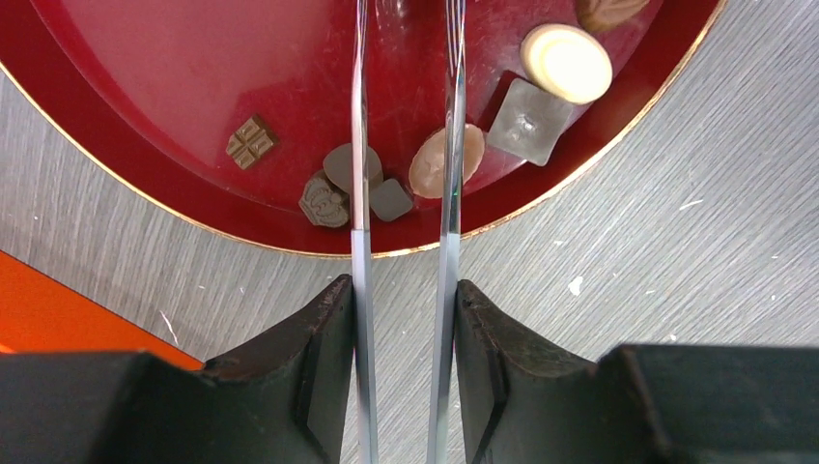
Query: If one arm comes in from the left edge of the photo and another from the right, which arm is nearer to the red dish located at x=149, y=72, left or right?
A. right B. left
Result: B
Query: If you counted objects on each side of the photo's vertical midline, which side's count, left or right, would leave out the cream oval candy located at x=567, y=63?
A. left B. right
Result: A
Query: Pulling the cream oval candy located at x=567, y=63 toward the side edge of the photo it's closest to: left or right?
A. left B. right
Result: B
